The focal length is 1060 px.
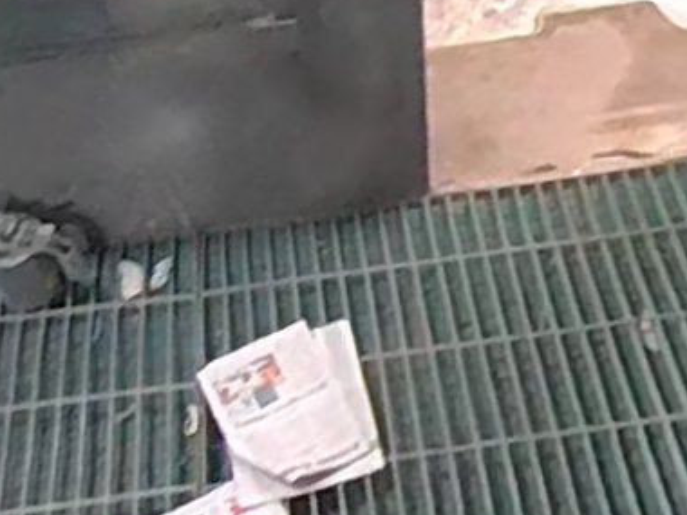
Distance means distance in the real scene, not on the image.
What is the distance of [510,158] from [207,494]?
1081 mm

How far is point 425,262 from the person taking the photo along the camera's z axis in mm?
1992

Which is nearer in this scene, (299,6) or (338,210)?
(299,6)

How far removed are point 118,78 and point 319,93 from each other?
0.335 metres

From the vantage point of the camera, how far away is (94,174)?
1892 millimetres

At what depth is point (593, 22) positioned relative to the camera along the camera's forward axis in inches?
109.84

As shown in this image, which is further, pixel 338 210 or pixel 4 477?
pixel 338 210

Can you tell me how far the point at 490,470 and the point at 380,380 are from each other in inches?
9.87

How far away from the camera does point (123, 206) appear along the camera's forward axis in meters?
1.963

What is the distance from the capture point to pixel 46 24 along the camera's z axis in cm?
157.7

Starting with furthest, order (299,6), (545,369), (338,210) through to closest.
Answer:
(338,210) → (545,369) → (299,6)

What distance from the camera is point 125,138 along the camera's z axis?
72.02 inches

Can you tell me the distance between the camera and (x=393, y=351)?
190.9cm

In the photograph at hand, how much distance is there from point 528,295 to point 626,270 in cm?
18.3

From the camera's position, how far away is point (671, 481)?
1679mm

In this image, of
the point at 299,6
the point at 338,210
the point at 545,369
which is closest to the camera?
the point at 299,6

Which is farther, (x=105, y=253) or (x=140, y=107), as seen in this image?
(x=105, y=253)

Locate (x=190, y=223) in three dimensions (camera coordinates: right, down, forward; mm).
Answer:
(-285, -67, 2008)

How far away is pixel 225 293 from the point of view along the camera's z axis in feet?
6.523

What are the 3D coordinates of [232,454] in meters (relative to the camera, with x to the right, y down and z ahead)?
(-0.177, 0.311, 1.758)

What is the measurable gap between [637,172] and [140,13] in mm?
1021

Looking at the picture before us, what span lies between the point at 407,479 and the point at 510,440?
180 millimetres

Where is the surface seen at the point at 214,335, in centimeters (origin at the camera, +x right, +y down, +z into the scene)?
(-23.4, 13.8, 197.3)
